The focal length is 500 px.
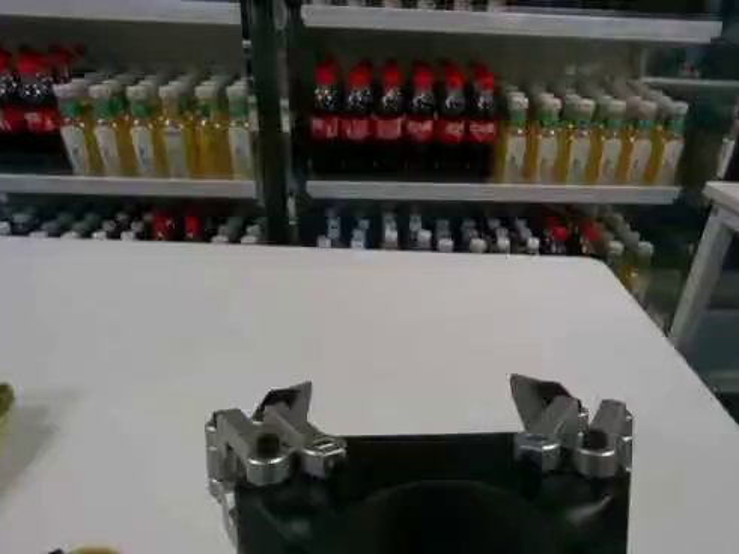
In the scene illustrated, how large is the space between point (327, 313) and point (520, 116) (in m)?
0.776

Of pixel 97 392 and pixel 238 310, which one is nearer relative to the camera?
pixel 97 392

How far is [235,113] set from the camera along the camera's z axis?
1115mm

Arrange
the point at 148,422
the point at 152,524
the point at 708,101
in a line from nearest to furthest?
the point at 152,524, the point at 148,422, the point at 708,101

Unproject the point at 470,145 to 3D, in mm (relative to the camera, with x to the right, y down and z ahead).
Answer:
(230, -297, 1120)

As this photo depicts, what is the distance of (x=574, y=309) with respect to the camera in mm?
533

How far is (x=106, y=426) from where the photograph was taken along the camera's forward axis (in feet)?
1.236

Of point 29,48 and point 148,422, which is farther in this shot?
point 29,48

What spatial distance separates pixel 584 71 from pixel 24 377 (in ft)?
4.606

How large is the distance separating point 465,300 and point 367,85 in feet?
2.303

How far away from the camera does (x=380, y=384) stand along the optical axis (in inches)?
16.55

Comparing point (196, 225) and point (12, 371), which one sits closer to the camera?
point (12, 371)

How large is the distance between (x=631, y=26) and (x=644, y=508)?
3.352 feet

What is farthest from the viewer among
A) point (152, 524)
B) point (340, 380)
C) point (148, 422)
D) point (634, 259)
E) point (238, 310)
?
point (634, 259)

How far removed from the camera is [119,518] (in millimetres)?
307

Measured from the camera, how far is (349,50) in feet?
4.182

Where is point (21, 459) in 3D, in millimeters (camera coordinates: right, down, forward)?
(-235, 124, 349)

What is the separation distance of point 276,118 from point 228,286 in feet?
1.760

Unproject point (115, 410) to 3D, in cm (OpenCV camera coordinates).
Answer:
(-19.5, 10.3, 39.3)

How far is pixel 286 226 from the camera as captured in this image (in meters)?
1.096

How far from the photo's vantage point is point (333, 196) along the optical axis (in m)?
1.143

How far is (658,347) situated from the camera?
1.534 feet

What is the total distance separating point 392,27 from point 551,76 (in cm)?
54.3
